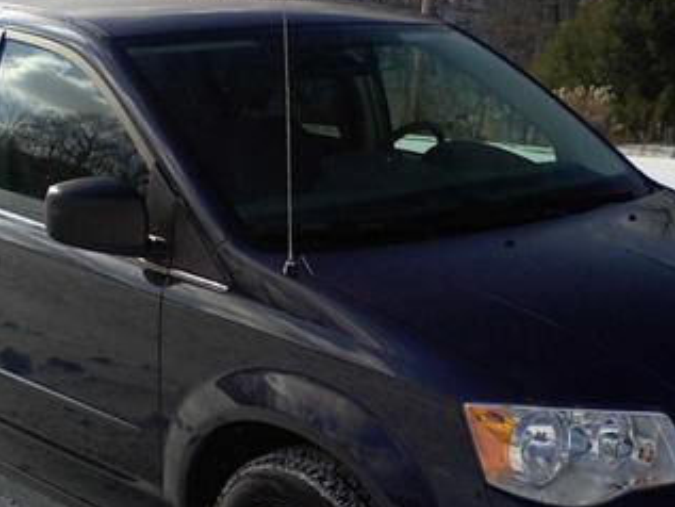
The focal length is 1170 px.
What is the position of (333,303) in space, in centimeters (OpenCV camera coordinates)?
(-1, 12, 277)

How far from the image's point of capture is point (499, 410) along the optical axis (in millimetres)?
2498

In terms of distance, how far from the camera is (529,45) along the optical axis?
4569 centimetres

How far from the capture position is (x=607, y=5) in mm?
21230

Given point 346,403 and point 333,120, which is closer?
point 346,403

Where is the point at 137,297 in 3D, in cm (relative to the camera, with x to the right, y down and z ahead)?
(-54, 12, 316)

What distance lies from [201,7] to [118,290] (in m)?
1.18

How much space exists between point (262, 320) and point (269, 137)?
709 mm

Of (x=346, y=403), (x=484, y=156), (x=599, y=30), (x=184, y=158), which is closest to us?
(x=346, y=403)

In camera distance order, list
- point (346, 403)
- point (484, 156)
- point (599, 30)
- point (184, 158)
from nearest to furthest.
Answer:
point (346, 403)
point (184, 158)
point (484, 156)
point (599, 30)

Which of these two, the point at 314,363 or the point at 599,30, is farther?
the point at 599,30

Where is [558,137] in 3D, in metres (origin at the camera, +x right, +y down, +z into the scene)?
(0.75, -0.39, 4.03)

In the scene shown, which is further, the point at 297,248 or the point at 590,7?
the point at 590,7

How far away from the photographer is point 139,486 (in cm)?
326

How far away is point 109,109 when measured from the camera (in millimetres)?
3350

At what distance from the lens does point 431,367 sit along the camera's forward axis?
2.57 m

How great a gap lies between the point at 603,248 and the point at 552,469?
36.0 inches

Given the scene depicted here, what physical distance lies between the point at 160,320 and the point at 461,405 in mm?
954

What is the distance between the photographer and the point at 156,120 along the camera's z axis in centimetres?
325

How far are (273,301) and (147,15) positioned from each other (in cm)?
130

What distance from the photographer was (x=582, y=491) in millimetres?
2461

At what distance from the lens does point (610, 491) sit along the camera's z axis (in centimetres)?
246

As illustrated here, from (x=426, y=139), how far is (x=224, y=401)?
1.28 metres
